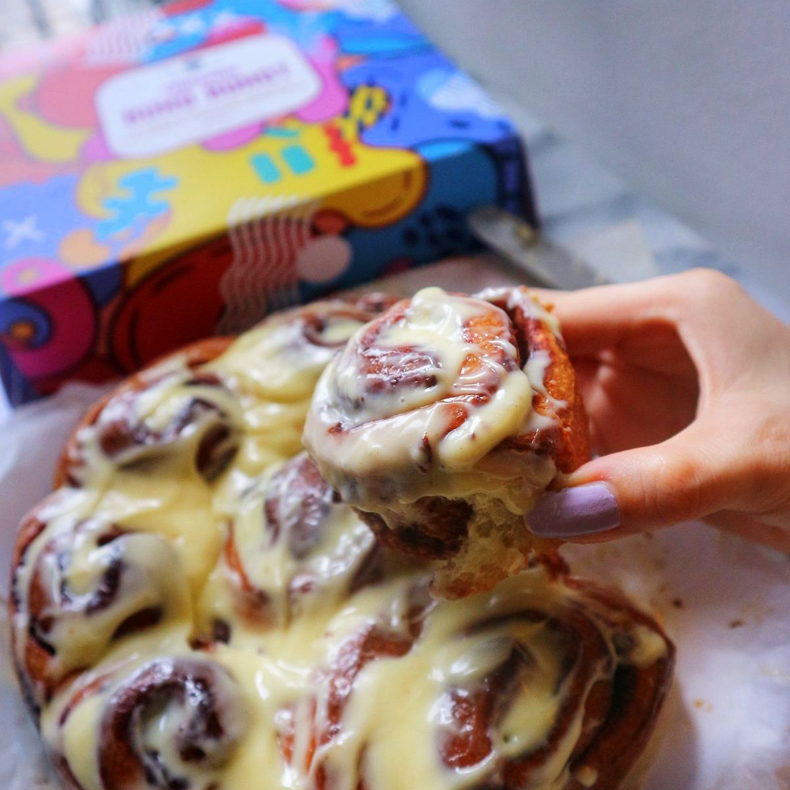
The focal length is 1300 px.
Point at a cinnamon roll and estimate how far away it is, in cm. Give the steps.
Pixel: (451, 430)
Opposite edges: (439, 593), (461, 295)
Size in the image = √((461 - 439)² + (593 - 295)²) = 299 px
Actual size ≈ 7.3 cm
Depth = focal length · actual size / size in the image = 1300 · 7.3 / 299 = 31.7 cm
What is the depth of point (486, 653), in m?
0.34
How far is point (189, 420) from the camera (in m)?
0.40
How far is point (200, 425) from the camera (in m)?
0.40
